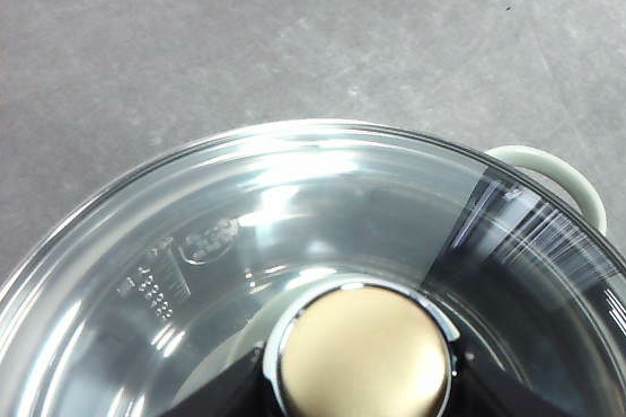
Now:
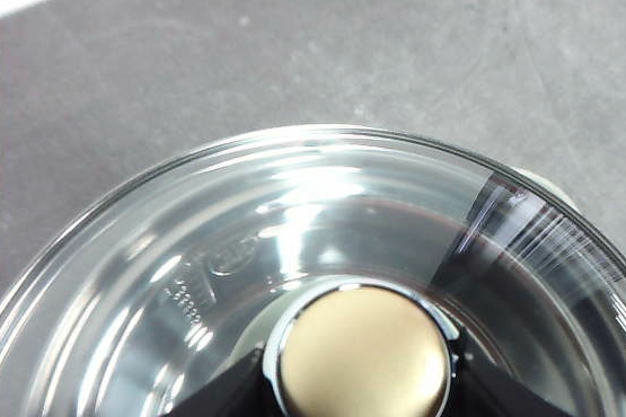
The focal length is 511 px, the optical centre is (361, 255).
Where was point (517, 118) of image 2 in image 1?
[521, 102]
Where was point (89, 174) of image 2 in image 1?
[57, 156]
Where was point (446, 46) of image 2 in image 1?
[445, 25]
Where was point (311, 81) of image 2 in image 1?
[302, 60]
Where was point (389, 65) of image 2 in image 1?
[385, 44]
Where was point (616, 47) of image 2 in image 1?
[625, 29]
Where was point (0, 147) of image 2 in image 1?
out of view
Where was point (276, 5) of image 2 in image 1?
out of view
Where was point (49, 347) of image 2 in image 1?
out of view
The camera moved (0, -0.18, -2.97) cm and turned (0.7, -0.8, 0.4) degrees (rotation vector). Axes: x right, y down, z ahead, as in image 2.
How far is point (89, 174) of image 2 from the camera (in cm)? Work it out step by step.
Match in image 1: (57, 156)
Lens distortion: small
Without the rotation = (57, 156) rotated by (-0.7, 0.8, -0.4) degrees = (67, 165)
Parallax in x = 67 − 89 = -22 px
Pixels from centre = 67 − 361 = -294 px
Depth = (focal length × move right − pixels from centre × move ahead) / parallax = (511 × 0 − (-294) × (-2.97)) / (-22) = (0 − 873.18) / (-22) = -873.18 / (-22) = 39.7 cm
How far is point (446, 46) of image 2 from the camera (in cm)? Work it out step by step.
Match in image 1: (445, 25)
Lens distortion: small
Without the rotation = (445, 25) rotated by (-0.7, 0.8, -0.4) degrees = (450, 31)
Parallax in y = 31 − 46 = -15 px
Pixels from centre = 31 − 255 = -224 px
Depth = (focal length × move down − pixels from centre × move ahead) / parallax = (511 × (-0.18) − (-224) × (-2.97)) / (-15) = (-91.98 − 665.28) / (-15) = -757.26 / (-15) = 50.5 cm
